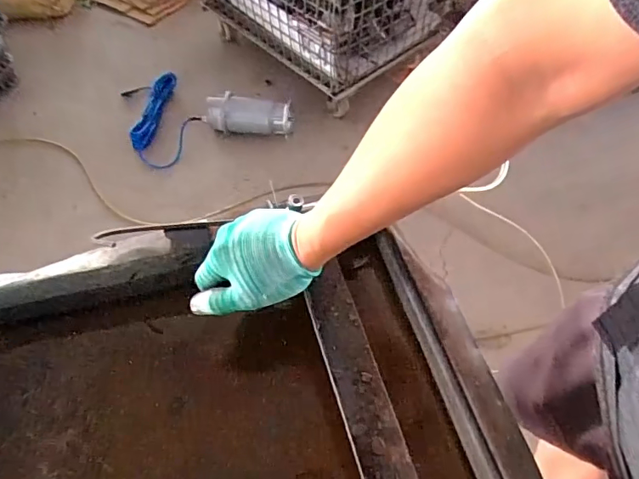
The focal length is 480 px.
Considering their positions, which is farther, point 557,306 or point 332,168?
point 332,168

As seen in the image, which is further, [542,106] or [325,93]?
[325,93]

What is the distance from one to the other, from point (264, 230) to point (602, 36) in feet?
0.991

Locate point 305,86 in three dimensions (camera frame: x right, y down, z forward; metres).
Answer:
(-0.053, -0.576, 1.777)

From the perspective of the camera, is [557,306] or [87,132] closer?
[557,306]

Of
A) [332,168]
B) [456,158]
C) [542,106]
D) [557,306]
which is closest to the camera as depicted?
[542,106]

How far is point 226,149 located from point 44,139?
70.8 centimetres

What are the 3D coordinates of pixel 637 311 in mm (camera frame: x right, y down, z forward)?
(259, 58, 389)

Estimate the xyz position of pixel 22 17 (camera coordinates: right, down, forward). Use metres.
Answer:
(-1.402, -1.050, 2.227)

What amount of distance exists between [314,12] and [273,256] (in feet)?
4.379

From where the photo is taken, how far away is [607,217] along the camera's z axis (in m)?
1.606

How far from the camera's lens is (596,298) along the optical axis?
489 mm

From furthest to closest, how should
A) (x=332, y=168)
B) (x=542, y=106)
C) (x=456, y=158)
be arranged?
(x=332, y=168) → (x=456, y=158) → (x=542, y=106)

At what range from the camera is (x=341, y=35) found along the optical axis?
5.122ft

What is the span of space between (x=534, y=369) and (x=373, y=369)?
25.3 cm

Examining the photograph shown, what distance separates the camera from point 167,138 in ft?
5.767

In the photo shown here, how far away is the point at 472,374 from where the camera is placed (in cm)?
46.1

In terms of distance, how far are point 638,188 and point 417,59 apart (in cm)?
94.6

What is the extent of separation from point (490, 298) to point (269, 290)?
1211 mm

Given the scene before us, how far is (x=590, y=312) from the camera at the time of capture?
0.496 m

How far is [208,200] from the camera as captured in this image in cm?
162.0

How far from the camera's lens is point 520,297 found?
1502 mm

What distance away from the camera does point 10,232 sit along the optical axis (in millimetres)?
1490
